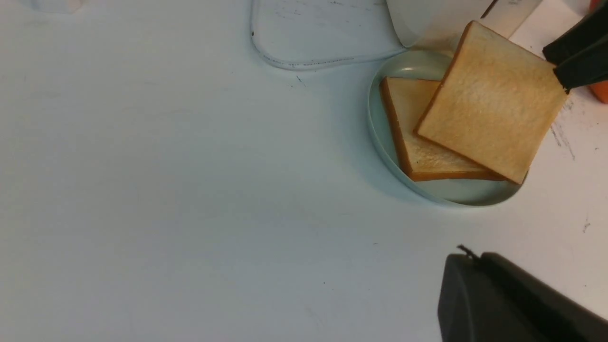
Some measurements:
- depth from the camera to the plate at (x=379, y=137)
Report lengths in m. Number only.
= 0.426
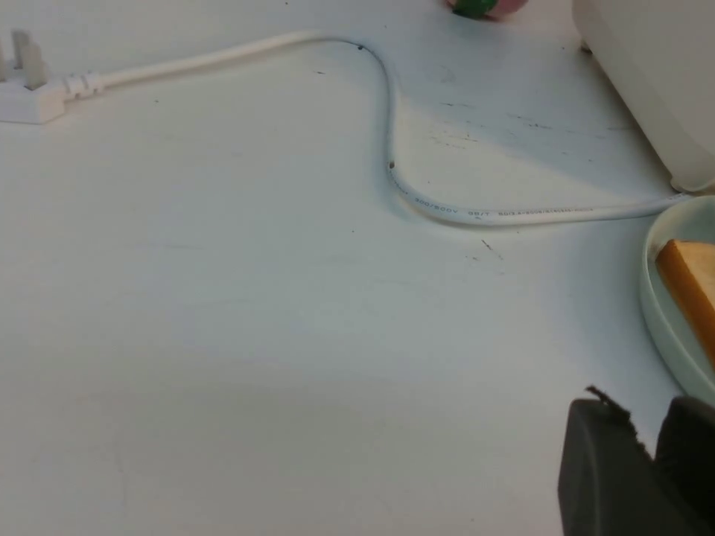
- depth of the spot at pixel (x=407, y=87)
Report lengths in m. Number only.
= 0.417
